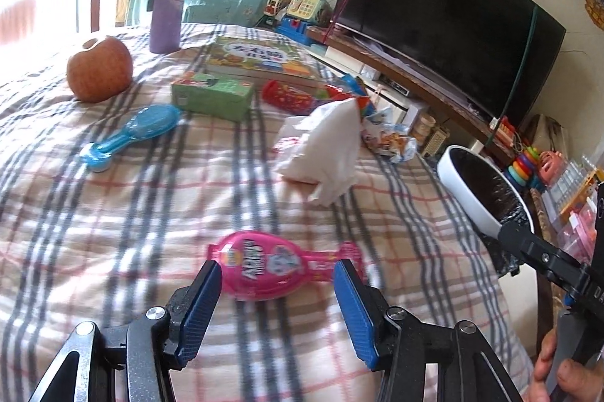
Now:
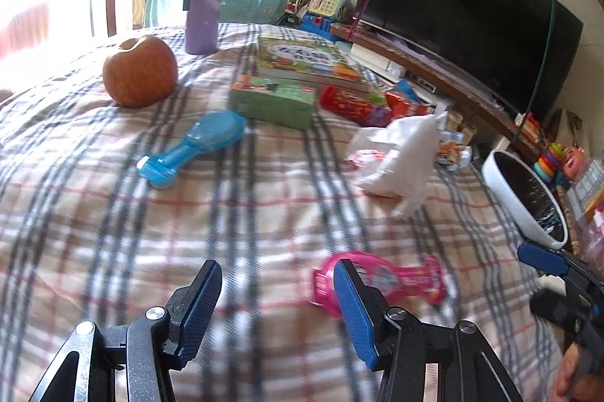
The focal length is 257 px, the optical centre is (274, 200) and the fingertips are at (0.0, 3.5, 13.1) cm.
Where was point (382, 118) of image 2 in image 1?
[313, 108]
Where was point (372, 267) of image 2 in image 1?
[269, 246]
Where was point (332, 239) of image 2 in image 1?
[239, 220]
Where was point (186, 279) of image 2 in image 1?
[103, 248]
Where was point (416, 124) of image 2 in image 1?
[331, 109]
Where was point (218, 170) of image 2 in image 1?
[148, 157]
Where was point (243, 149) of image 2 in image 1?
[175, 138]
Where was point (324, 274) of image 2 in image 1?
[219, 250]
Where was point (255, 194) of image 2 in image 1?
[176, 178]
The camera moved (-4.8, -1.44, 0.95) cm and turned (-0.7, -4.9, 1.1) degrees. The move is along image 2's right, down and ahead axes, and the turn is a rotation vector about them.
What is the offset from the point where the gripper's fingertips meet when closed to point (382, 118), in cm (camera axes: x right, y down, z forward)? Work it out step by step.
Same point in image 1: (313, 108)
Lens distortion: too large to triangulate
Estimated depth: about 27.4 cm
Right of the camera: about 12.7 cm
Down from the camera: about -9.6 cm
From the fingertips = (right, down, depth) - fingertips = (12.7, -9.6, 27.4) - (0.0, 3.5, 13.1) = (12.7, -13.1, 14.3) cm
Is that point where the fingertips would close? no
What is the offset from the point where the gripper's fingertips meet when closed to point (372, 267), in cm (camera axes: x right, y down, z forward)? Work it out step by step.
Same point in image 1: (269, 246)
Lens distortion: too large to triangulate
Estimated depth: about 14.3 cm
Right of the camera: about 5.9 cm
Down from the camera: about 4.0 cm
From the fingertips = (right, down, depth) - fingertips = (5.9, 4.0, 14.3) - (0.0, 3.5, 13.1) = (5.9, 0.5, 1.2) cm
Is that point where the fingertips would close? no
